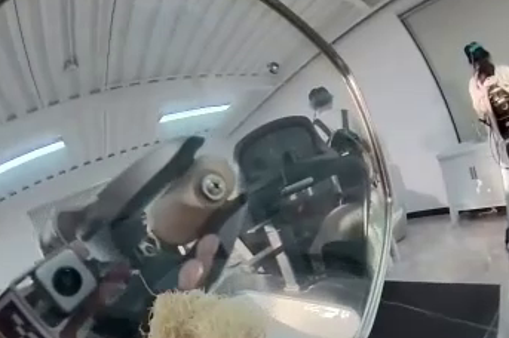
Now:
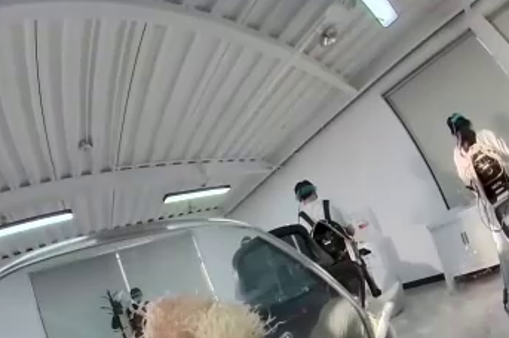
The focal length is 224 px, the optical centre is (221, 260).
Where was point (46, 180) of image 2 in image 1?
[33, 109]
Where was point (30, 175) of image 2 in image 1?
[15, 107]
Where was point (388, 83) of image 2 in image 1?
[405, 4]
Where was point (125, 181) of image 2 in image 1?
[116, 101]
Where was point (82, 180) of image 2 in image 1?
[70, 104]
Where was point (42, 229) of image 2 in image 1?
[34, 163]
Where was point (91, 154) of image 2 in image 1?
[77, 76]
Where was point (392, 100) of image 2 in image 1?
[409, 22]
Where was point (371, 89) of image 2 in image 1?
[386, 8]
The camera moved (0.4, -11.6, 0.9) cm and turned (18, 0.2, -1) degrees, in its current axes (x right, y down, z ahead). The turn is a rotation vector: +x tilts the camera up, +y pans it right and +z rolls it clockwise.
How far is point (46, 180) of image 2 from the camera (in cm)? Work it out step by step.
Match in image 1: (33, 109)
Lens distortion: too large to triangulate
Depth by eye ≈ 212.9 cm
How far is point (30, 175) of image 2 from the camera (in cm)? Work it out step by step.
Match in image 1: (15, 107)
Lens distortion: too large to triangulate
Depth by eye ≈ 192.7 cm
